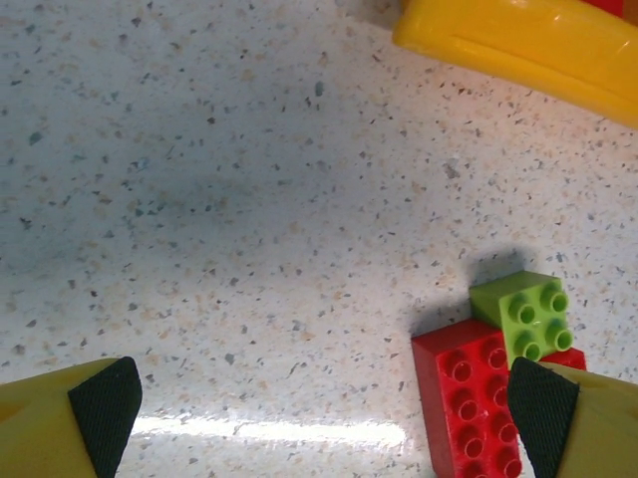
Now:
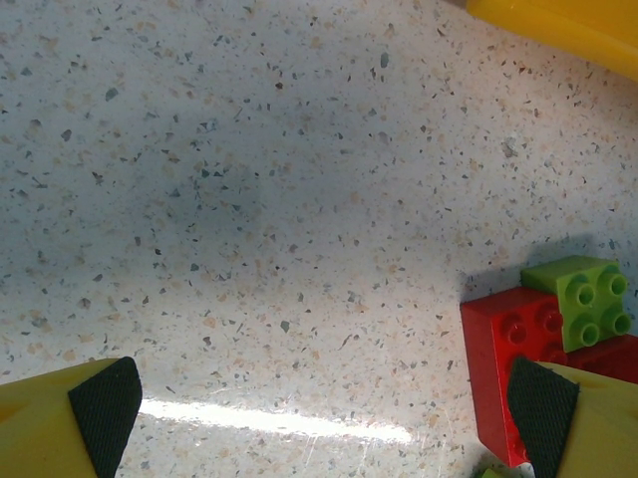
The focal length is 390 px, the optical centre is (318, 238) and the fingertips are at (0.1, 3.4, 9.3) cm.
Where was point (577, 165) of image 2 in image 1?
[521, 182]
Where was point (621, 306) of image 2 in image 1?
[564, 322]
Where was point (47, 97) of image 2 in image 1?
out of view
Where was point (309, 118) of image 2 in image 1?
[244, 151]
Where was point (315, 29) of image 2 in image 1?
[246, 61]
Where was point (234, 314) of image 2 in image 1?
[177, 349]
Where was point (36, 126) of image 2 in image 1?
out of view
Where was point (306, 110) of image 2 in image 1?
[240, 143]
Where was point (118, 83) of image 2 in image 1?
[41, 126]
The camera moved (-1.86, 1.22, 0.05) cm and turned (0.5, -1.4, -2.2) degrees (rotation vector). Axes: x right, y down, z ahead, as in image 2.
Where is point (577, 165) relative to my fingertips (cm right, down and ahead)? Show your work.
In image 1: (521, 182)
Lens distortion: small
With the camera's turn undone = (521, 182) rotated by (-0.5, 1.4, 2.2) degrees = (535, 193)
Shift in x = 535 - 577 = -42 px
Pixels from centre = 535 - 318 = 217 px
Depth = (focal length * move right - pixels from centre * move ahead) / shift = (390 * (-1.86) - 217 * 0.05) / (-42) = (-725.4 - 10.85) / (-42) = -736.25 / (-42) = 17.5 cm
Right of the camera: about 11.8 cm
Down from the camera: about -3.3 cm
Offset = (right, down, depth) - fingertips = (11.8, -3.3, 17.5) - (0.1, 3.4, 9.3) = (11.7, -6.7, 8.2) cm
Between the fingers? no
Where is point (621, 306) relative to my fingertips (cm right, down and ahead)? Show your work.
In image 1: (564, 322)
Lens distortion: small
With the camera's turn undone = (564, 322) rotated by (-0.5, 1.4, 2.2) degrees = (574, 337)
Shift in x = 574 - 621 = -47 px
Pixels from centre = 574 - 318 = 256 px
Depth = (focal length * move right - pixels from centre * move ahead) / shift = (390 * (-1.86) - 256 * 0.05) / (-47) = (-725.4 - 12.8) / (-47) = -738.2 / (-47) = 15.7 cm
Right of the camera: about 12.4 cm
Down from the camera: about 2.8 cm
Offset = (right, down, depth) - fingertips = (12.4, 2.8, 15.7) - (0.1, 3.4, 9.3) = (12.3, -0.6, 6.4) cm
Between the fingers? no
